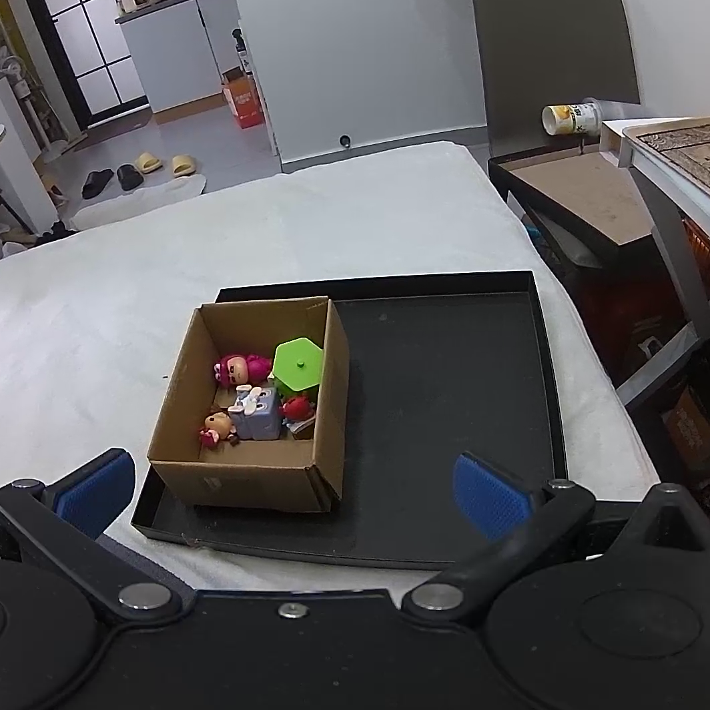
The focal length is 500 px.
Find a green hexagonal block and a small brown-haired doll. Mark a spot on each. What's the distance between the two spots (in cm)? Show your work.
Green hexagonal block: pixel (297, 364), depth ≈ 50.5 cm
Small brown-haired doll: pixel (217, 426), depth ≈ 52.3 cm
Difference in the image plane ≈ 10.9 cm
Depth difference = 52.3 - 50.5 = 1.8 cm
Straight-line distance = sqrt(difference in the image plane^2 + depth difference^2) = sqrt(10.9^2 + 1.8^2) = 11.0 cm
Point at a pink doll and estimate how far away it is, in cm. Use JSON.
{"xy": [238, 368], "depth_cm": 56.6}
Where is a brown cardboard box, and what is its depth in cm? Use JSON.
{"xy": [241, 479], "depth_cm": 42.5}
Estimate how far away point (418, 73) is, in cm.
167.7
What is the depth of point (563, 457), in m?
0.42
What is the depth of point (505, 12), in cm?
79.8
